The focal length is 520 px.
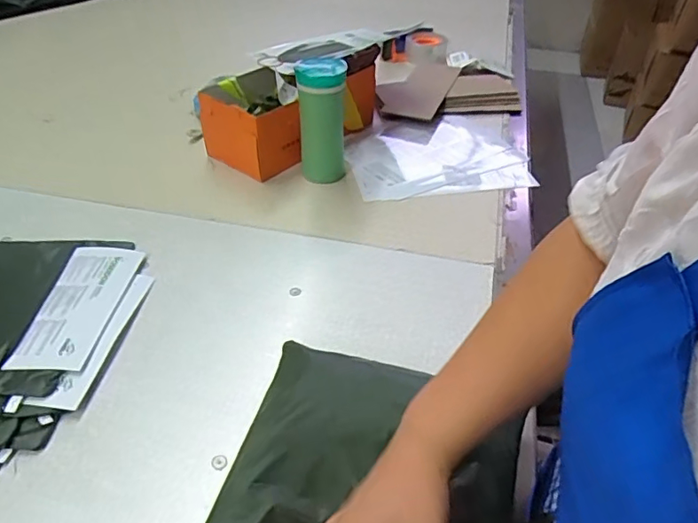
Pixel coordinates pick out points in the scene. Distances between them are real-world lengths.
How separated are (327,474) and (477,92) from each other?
3.466ft

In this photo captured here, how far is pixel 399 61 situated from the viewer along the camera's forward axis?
1483mm

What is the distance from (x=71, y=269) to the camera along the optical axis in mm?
672

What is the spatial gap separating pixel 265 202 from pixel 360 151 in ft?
0.831

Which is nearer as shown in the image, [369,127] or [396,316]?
[396,316]

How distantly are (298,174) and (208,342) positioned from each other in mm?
407

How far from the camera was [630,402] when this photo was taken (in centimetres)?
19.7

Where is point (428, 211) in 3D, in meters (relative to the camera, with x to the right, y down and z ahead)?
(0.128, -0.081, 0.840)

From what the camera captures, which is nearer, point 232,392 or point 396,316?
point 232,392

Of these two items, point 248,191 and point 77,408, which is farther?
point 248,191

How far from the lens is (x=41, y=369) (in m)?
0.545

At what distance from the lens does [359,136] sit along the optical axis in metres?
1.056

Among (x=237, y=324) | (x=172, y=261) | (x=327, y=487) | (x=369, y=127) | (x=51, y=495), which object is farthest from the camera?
(x=369, y=127)

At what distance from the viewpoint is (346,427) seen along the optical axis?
455mm

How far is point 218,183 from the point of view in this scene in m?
0.883

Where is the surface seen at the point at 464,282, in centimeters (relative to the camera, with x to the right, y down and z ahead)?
(15.4, 2.8, 70.4)

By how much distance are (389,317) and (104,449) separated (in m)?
0.342

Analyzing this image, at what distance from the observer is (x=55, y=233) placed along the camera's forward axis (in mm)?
741

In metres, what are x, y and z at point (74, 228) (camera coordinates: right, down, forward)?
(-0.399, -0.048, 0.748)

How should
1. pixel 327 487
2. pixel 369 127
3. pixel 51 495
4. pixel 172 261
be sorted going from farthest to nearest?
pixel 369 127 → pixel 172 261 → pixel 51 495 → pixel 327 487

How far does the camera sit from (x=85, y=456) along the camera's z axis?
496mm

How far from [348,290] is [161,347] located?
0.780ft

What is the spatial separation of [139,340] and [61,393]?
99mm
